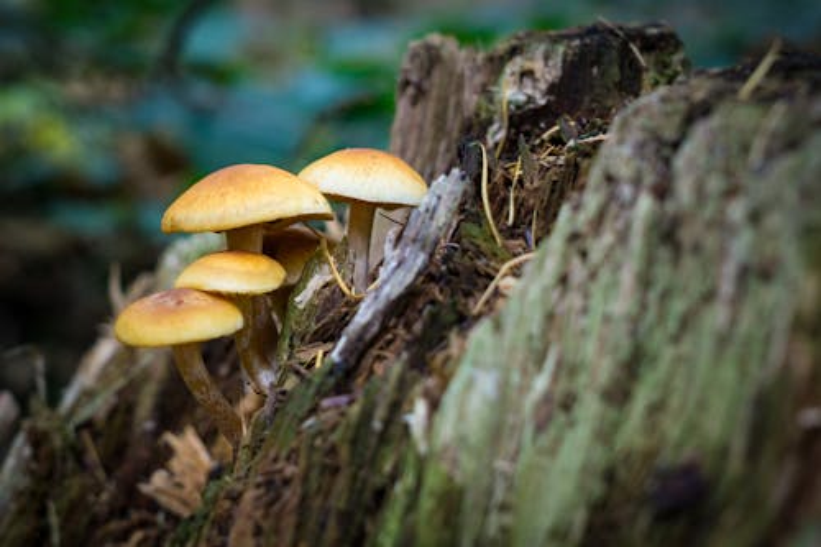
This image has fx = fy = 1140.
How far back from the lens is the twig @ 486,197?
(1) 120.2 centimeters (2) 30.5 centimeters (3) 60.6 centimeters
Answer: 2
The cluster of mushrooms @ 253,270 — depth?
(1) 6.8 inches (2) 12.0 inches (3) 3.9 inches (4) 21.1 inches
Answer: 2
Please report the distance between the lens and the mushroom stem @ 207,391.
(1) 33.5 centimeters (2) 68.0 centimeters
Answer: 1
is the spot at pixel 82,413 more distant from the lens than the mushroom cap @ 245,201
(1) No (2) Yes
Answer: 2
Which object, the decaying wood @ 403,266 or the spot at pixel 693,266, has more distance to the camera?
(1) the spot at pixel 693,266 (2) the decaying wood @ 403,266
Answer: 2
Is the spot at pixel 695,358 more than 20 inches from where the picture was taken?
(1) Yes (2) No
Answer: 2
